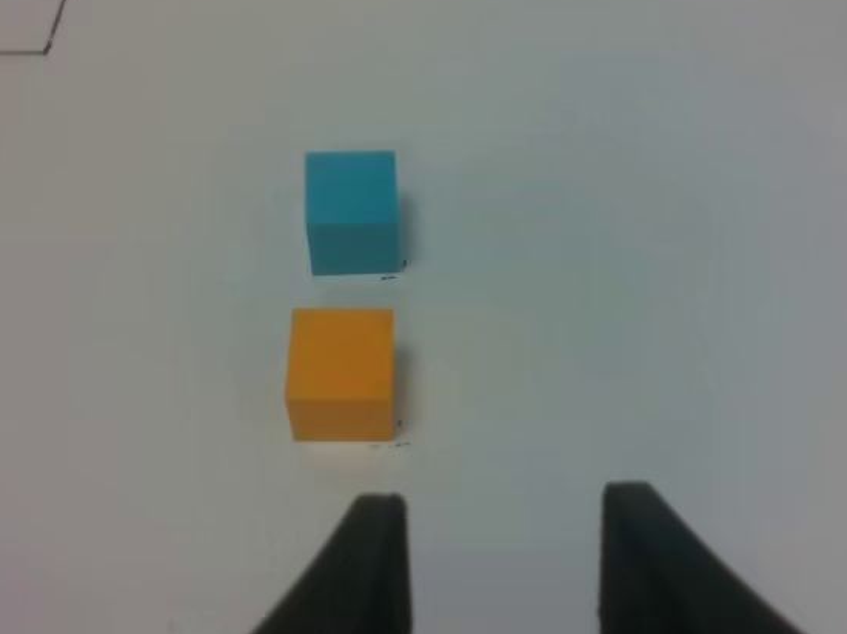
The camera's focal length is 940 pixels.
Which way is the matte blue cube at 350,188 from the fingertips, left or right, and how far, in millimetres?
44mm to the left
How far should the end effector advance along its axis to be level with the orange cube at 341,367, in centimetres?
22.6cm
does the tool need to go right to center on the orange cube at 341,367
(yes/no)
no
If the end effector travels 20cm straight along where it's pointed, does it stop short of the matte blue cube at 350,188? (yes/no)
yes
